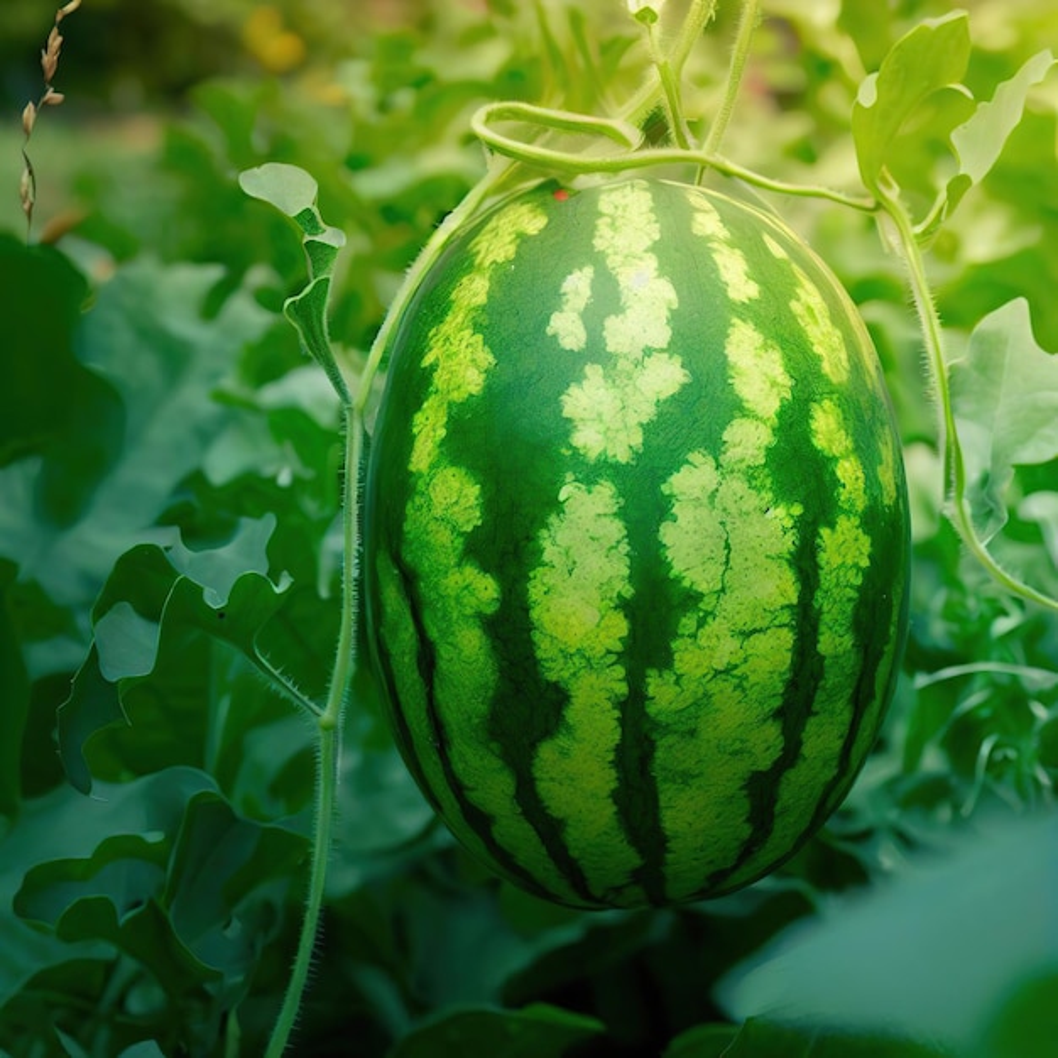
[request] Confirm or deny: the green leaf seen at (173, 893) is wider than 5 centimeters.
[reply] yes
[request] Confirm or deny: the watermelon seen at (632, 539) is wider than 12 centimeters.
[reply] yes
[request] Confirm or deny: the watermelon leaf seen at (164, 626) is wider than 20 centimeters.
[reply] no
